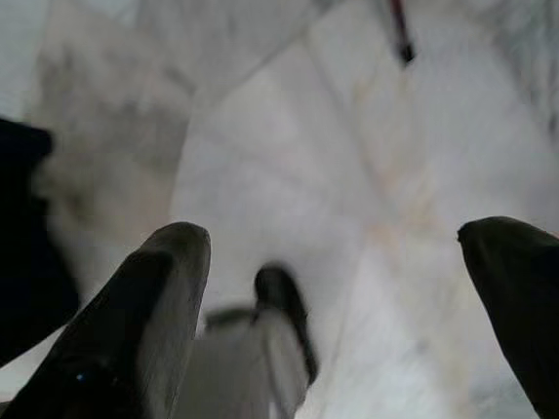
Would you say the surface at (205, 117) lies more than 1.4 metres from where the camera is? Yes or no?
No.
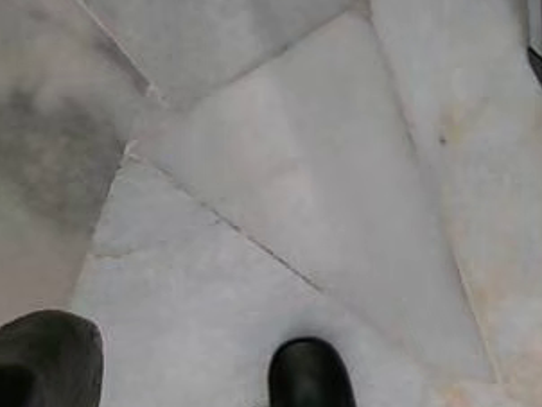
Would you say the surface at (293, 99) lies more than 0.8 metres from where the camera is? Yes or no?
No.
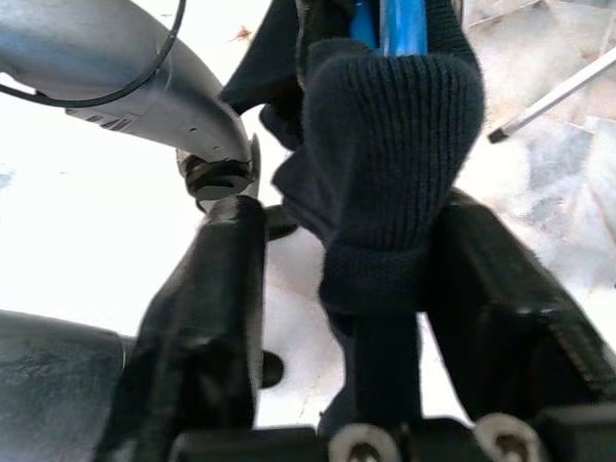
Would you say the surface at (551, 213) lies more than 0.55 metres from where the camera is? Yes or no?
Yes.
